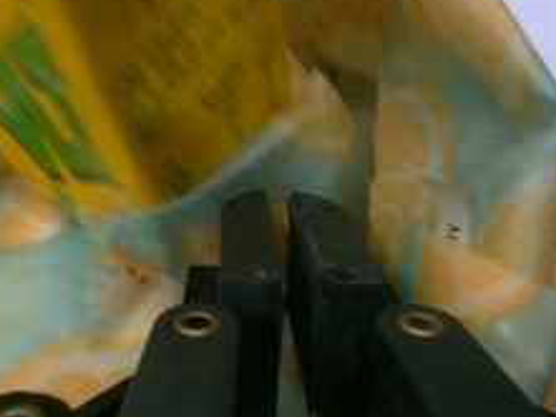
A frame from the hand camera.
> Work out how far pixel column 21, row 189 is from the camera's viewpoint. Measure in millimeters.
145 mm
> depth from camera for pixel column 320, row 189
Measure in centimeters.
10.2 cm
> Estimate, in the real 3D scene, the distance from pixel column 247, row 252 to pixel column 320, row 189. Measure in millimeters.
28 mm
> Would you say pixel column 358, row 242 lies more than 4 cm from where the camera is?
yep
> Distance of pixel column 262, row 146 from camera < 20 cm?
yep
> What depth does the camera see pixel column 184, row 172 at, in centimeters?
9.8 cm
